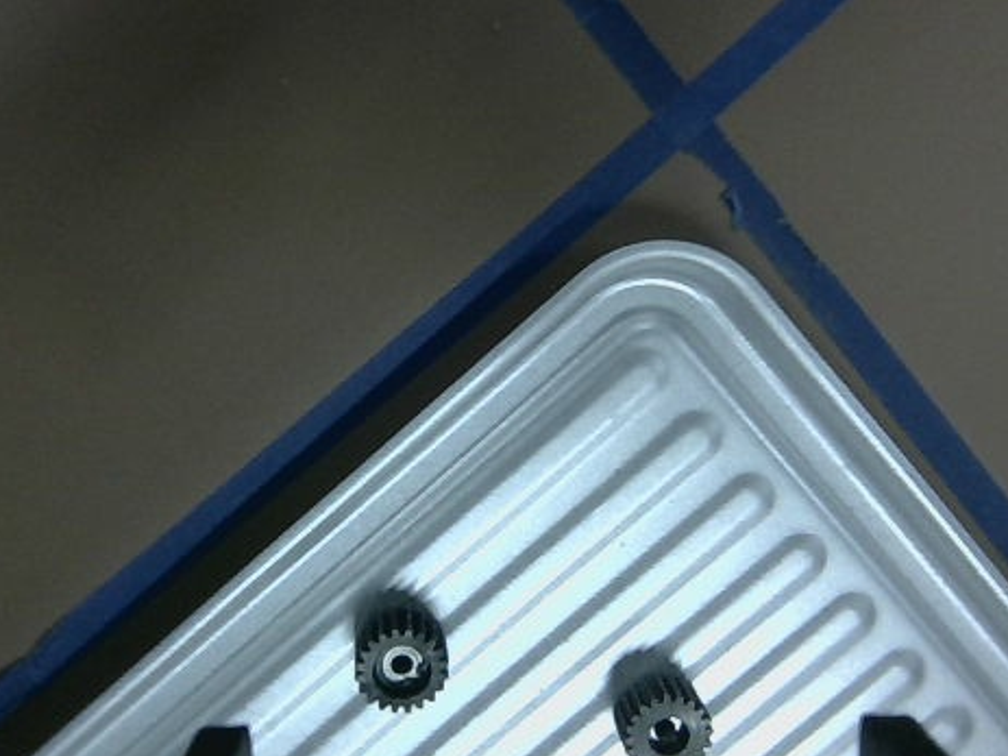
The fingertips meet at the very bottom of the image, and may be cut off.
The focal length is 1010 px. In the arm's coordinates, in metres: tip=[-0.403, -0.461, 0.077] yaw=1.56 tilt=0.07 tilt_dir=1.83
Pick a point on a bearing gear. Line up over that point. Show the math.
Bearing gear: at (399, 641)
Spot straight below the gripper: (501, 589)
Offset right in the image ≈ -0.025 m
Offset up in the image ≈ -0.008 m
Image right, in the arm's axes = (cos(yaw), sin(yaw)) = (cos(1.56), sin(1.56)) = (0.011, 1.000)
Image up, in the arm's axes = (-sin(yaw), cos(yaw)) = (-1.000, 0.011)
Move = offset right * image right + offset up * image up = -0.025 * (0.011, 1.000) + (-0.008) * (-1.000, 0.011) = (0.008, -0.025) m
New position = tip + move = (-0.403, -0.461) + (0.008, -0.025) = (-0.395, -0.486) m
Length of the move = sqrt(0.008^2 + (-0.025)^2) = 0.026 m
Lined up to begin with (within 0.02 m)? 0.026 >= 0.02, so no
